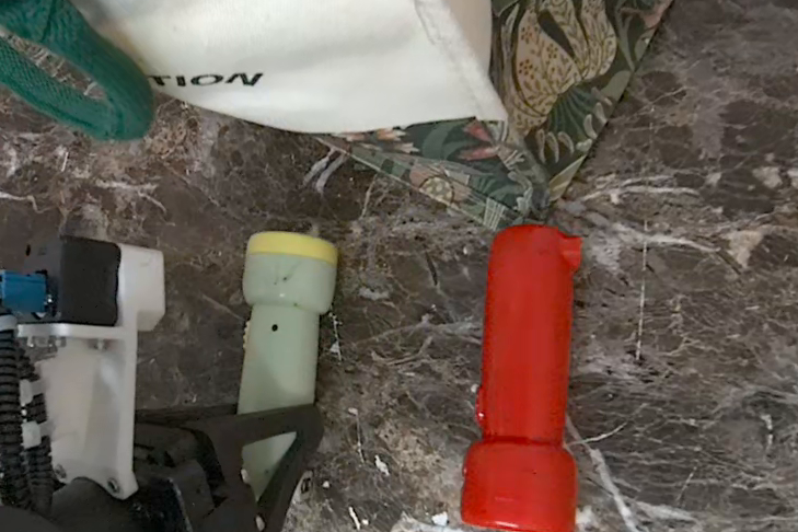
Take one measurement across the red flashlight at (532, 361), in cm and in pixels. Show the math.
Real span ~ 11.7 cm
Opposite edges: (517, 531), (544, 226)
Span in the image = sqrt((544 - 517)**2 + (531 - 226)**2) = 306 px
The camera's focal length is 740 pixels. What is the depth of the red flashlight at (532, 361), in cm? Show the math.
Distance = focal length * real span / span in the image = 740 * 11.7 / 306 = 28.3 cm
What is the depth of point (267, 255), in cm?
35.6
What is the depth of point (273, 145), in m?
0.416
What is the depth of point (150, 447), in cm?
28.2
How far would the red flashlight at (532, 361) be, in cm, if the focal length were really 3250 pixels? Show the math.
Distance = focal length * real span / span in the image = 3250 * 11.7 / 306 = 124.3 cm
